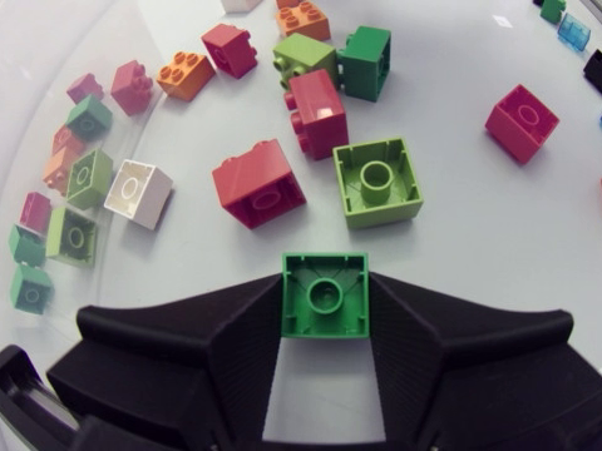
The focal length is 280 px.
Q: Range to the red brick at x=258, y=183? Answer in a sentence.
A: From the viewpoint of this photo, the red brick at x=258, y=183 is 109 millimetres away.
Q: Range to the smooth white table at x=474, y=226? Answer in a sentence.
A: From the viewpoint of this photo, the smooth white table at x=474, y=226 is 116 millimetres away.
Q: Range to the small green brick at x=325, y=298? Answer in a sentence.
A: From the viewpoint of this photo, the small green brick at x=325, y=298 is 103 millimetres away.
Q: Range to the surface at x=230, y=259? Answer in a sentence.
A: From the viewpoint of this photo, the surface at x=230, y=259 is 136 millimetres away.
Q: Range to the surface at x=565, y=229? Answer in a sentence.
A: From the viewpoint of this photo, the surface at x=565, y=229 is 102 millimetres away.
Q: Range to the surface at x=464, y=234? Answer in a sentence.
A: From the viewpoint of this photo, the surface at x=464, y=234 is 116 millimetres away.
